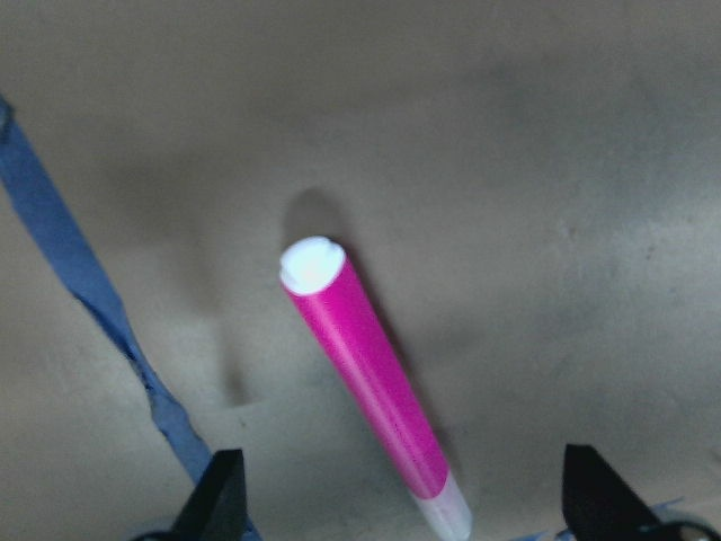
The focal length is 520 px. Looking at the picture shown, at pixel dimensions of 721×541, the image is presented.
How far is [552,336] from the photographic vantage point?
149 mm

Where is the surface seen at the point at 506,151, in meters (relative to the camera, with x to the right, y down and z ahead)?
(0.030, -0.025, 0.113)

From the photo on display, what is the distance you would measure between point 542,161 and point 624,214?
0.095ft

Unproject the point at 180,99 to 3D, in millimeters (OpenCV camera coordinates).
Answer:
(-35, -31, 97)

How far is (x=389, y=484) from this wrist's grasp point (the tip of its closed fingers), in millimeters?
26

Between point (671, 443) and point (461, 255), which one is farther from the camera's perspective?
point (671, 443)

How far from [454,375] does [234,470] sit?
6.6cm

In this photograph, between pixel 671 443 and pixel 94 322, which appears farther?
pixel 671 443

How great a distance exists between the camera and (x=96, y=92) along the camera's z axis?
0.09 meters

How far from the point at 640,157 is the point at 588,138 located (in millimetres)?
15

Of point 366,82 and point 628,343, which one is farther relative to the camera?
point 628,343

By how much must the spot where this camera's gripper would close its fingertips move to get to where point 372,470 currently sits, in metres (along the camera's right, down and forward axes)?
(-0.009, 0.008, 0.015)

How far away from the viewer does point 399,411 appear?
0.14m

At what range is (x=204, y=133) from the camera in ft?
0.33

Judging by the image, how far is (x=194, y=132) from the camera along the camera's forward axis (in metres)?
0.10

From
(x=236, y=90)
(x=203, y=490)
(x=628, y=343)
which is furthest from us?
(x=628, y=343)

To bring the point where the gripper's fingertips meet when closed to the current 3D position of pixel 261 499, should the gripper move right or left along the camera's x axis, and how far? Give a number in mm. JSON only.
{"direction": "left", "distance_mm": 46}

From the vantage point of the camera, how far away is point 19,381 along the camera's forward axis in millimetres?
131

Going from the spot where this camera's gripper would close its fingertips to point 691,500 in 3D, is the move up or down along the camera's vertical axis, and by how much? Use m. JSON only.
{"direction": "down", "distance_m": 0.040}

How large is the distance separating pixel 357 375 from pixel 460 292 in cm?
3.4

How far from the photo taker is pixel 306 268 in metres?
0.11

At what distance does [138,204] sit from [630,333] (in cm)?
13.7

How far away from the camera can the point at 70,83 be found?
0.09m

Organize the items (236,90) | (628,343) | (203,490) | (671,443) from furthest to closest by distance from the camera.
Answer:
(671,443) → (628,343) → (203,490) → (236,90)

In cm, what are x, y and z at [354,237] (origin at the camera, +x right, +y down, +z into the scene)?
(-0.3, -0.7, 12.1)

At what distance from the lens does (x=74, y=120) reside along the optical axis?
0.317ft

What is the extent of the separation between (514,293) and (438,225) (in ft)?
0.10
